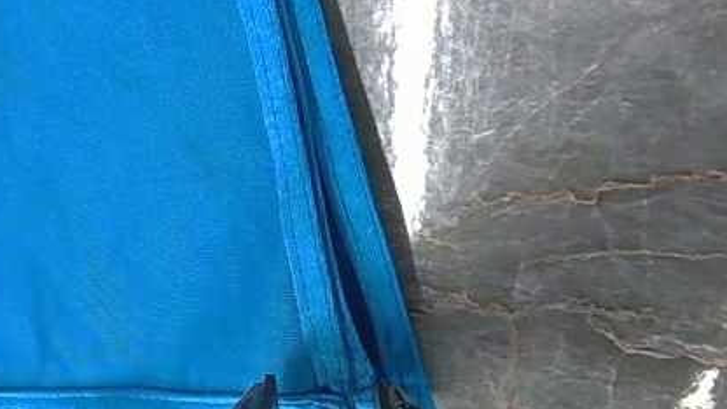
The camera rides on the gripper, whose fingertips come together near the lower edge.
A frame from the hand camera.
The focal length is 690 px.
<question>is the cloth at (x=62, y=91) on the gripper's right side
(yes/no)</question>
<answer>no</answer>
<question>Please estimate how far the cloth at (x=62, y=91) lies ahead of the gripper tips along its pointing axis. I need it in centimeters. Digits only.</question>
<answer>6</answer>
